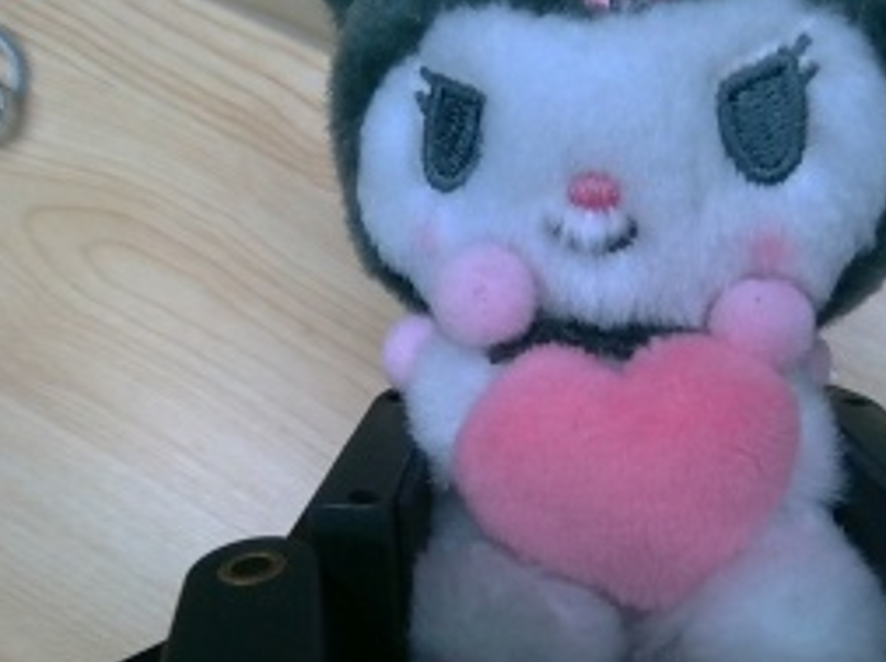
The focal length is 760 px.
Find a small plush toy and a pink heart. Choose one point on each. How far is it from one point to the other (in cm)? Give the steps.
Small plush toy: at (653, 166), depth ≈ 7.2 cm
Pink heart: at (621, 460), depth ≈ 7.2 cm
Gap across the image ≈ 2.8 cm
Depth gap = 7.2 − 7.2 = 0.0 cm
Total distance = √(gap across the image² + depth gap²) = √(2.8² + 0.0²) = 2.8 cm
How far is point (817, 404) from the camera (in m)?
0.09
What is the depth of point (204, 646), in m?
0.06
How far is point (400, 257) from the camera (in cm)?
8.1
